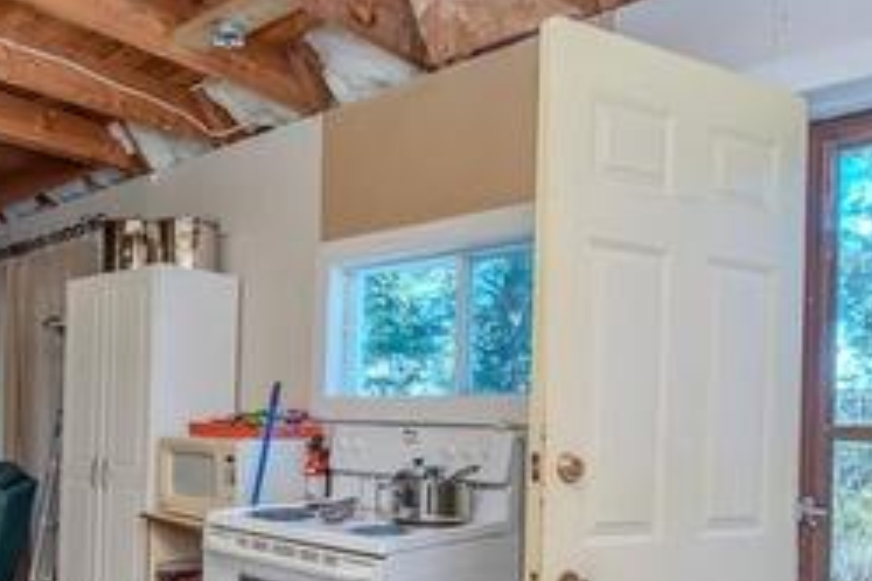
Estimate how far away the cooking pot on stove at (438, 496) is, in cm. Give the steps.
Edges: (387, 483), (475, 483)
Actual size ≈ 27.8 cm
Size in pixels = 475 - 387 = 88 px
Focal length ≈ 870 px
Distance from the camera = focal length * actual size / size in pixels = 870 * 27.8 / 88 = 274.8 cm
